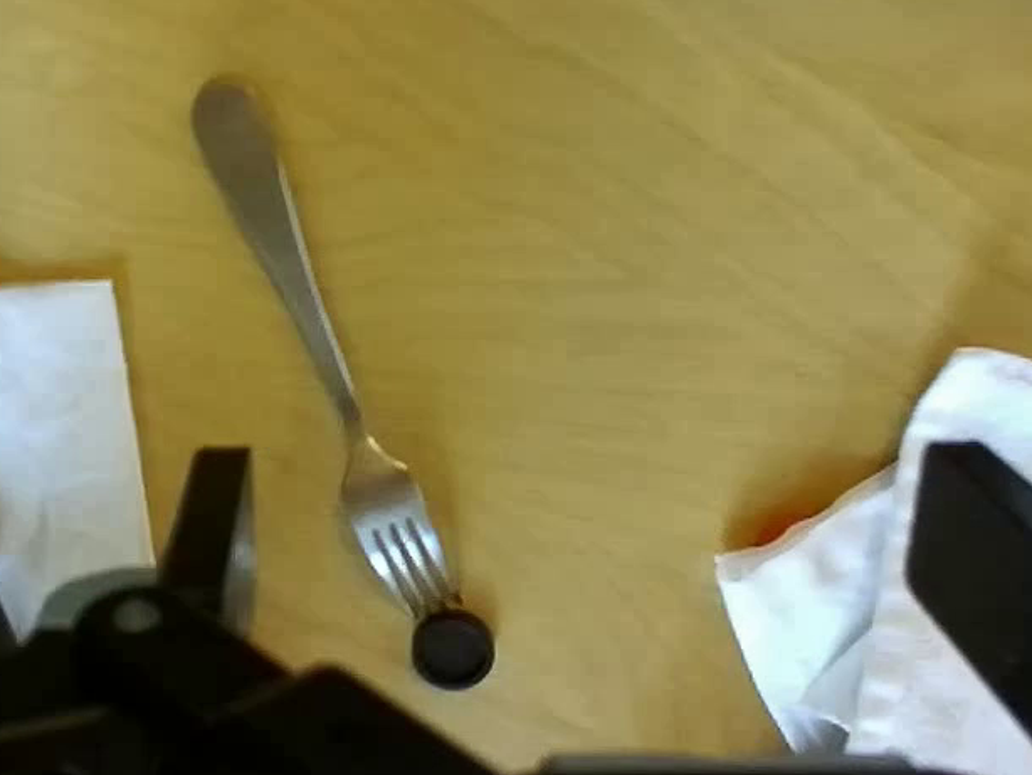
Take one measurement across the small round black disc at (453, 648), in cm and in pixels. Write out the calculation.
True size ≈ 3.1 cm
Endpoints: (412, 648), (494, 648)
Size in pixels = 494 - 412 = 82 px
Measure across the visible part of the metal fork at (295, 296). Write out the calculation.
True size ≈ 20.8 cm
Endpoints: (207, 82), (426, 615)
Size in pixels = √((426 - 207)² + (615 - 82)²) = 576 px
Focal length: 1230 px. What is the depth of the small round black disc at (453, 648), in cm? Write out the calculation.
Depth = focal length · true size / size in pixels = 1230 · 3.1 / 82 = 46.5 cm
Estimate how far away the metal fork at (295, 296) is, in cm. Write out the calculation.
Depth = focal length · true size / size in pixels = 1230 · 20.8 / 576 = 44.4 cm
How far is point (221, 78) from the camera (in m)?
0.40
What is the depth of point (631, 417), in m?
0.44
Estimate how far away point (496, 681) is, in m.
0.47
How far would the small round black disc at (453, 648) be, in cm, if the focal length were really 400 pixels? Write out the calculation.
Depth = focal length · true size / size in pixels = 400 · 3.1 / 82 = 15.1 cm
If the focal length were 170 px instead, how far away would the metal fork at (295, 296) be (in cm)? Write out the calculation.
Depth = focal length · true size / size in pixels = 170 · 20.8 / 576 = 6.1 cm
